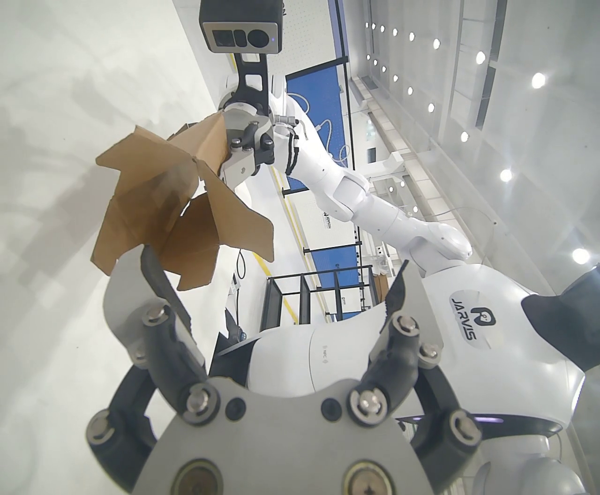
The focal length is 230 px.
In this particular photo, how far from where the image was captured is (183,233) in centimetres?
20.1

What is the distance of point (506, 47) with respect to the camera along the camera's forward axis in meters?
3.008

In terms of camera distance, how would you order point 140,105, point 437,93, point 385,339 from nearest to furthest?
point 385,339
point 140,105
point 437,93

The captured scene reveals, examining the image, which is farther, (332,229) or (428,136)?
(428,136)

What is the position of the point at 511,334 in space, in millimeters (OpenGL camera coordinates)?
(337, -125, -314)

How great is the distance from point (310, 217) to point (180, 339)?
3.808 m

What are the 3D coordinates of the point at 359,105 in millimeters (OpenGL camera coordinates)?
(2059, 4116, -6186)

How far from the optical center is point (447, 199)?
4969 millimetres

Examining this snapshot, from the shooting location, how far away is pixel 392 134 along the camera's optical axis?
5.950m

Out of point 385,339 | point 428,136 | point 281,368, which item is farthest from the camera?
point 428,136

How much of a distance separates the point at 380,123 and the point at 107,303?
24.297 feet

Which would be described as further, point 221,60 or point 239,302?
point 221,60

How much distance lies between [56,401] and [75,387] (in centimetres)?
1.9

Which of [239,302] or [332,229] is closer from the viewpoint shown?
[239,302]

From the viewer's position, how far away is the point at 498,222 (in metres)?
3.909

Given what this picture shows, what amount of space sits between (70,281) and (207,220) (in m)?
0.154

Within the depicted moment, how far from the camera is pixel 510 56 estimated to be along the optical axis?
2.999m

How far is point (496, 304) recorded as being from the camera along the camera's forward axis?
34.4 cm

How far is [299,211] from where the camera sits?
3.800m

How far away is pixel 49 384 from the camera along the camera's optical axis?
17.7 centimetres

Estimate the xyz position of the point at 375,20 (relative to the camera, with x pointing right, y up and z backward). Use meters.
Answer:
(2.334, 6.054, -5.445)

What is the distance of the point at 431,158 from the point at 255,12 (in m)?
6.414

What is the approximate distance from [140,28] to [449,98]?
19.912ft
